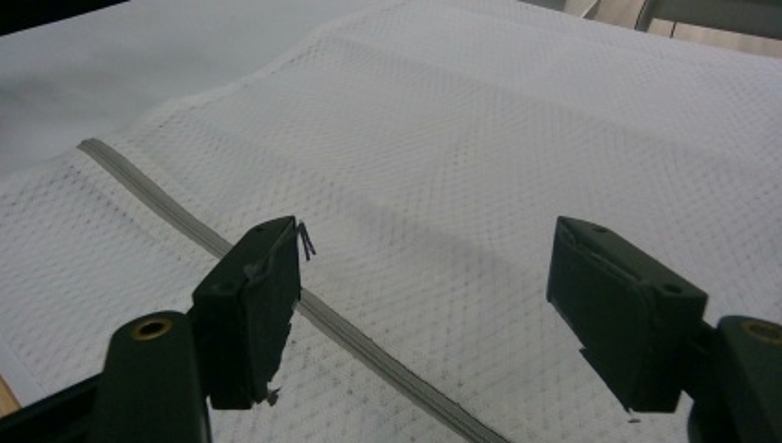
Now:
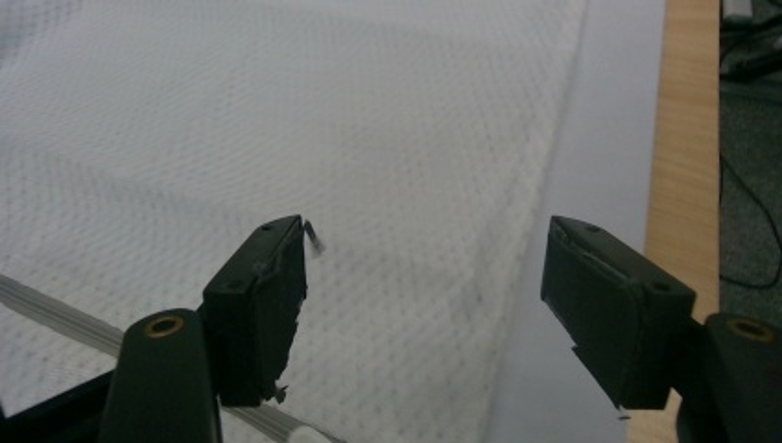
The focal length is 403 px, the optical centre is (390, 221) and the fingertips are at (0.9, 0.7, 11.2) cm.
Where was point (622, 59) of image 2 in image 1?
out of view
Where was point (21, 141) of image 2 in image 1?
[292, 159]
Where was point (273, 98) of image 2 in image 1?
[506, 164]
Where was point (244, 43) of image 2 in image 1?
[475, 114]
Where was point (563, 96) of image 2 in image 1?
out of view
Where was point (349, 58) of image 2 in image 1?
[578, 145]
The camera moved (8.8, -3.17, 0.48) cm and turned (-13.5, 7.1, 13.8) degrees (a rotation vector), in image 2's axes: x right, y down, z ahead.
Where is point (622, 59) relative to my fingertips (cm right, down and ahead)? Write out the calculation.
Same point in image 1: out of view, so can't triangulate
Depth by eye ≈ 23.6 cm
Right of the camera ≈ 13.8 cm
Down from the camera ≈ -9.5 cm
From the fingertips = (right, down, depth) - fingertips = (13.8, -9.5, 23.6) - (0.9, 0.7, 11.2) = (12.9, -10.2, 12.4) cm
Between the fingers? no
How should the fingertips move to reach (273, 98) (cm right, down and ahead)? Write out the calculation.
Same point in image 1: (506, 164)
Lens distortion: small
Without the rotation = (506, 164) rotated by (13.5, -7.1, -13.8) degrees = (431, 44)
Parallax in x = 431 - 273 = 158 px
Pixels from centre = 431 - 390 = 41 px
Depth = (focal length * move right - pixels from centre * move ahead) / parallax = (403 * 8.8 - 41 * 0.48) / 158 = (3546.4 - 19.68) / 158 = 3526.72 / 158 = 22.3 cm
Right of the camera = (x - centre x) * depth / focal length = (273 - 390) * 22.3 / 403 = -6.5 cm
Down from the camera = (y - centre y) * depth / focal length = (98 - 221) * 22.3 / 403 = -6.8 cm
From the fingertips = (right, down, depth) - fingertips = (-6.5, -6.8, 22.3) - (0.9, 0.7, 11.2) = (-7.4, -7.5, 11.1) cm
Between the fingers? no
